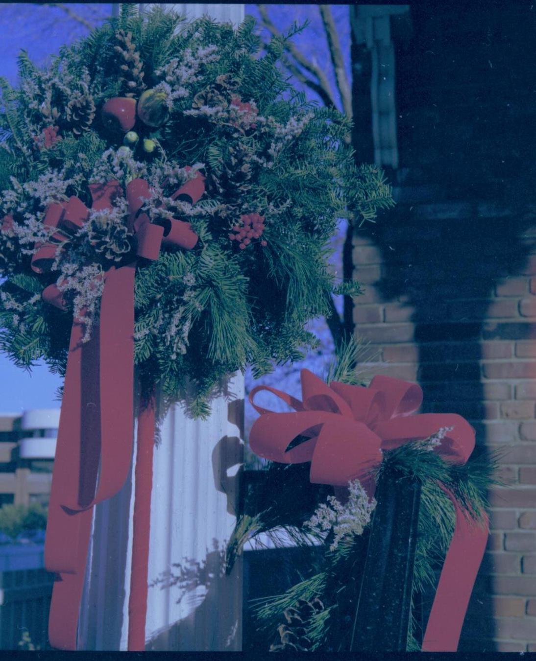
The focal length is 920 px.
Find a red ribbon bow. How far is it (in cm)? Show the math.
Location: (101, 407)
Opposite edges: (75, 649), (118, 182)
Size in pixels = √((118 − 75)² + (649 − 182)²) = 469 px
Real size ≈ 84.8 cm
Depth = focal length × real size ÷ size in pixels = 920 × 84.8 ÷ 469 = 166.3 cm
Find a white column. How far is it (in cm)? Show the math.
Location: (174, 540)
Opposite edges: (124, 649), (231, 379)
Size in pixels = √((231 − 124)² + (649 − 379)²) = 290 px
Real size ≈ 58.6 cm
Depth = focal length × real size ÷ size in pixels = 920 × 58.6 ÷ 290 = 185.9 cm
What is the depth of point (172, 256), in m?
1.70
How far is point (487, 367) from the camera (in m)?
2.31
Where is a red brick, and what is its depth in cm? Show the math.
Location: (466, 409)
Opposite edges: (428, 406), (498, 412)
Size in pixels = √((498 − 428)² + (412 − 406)²) = 70 px
Real size ≈ 17.5 cm
Depth = focal length × real size ÷ size in pixels = 920 × 17.5 ÷ 70 = 230.0 cm
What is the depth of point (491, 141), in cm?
236.6
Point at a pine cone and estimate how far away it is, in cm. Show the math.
Location: (130, 64)
Opposite edges: (122, 30), (136, 96)
Size in pixels = √((136 − 122)² + (96 − 30)²) = 67 px
Real size ≈ 13.0 cm
Depth = focal length × real size ÷ size in pixels = 920 × 13.0 ÷ 67 = 178.5 cm
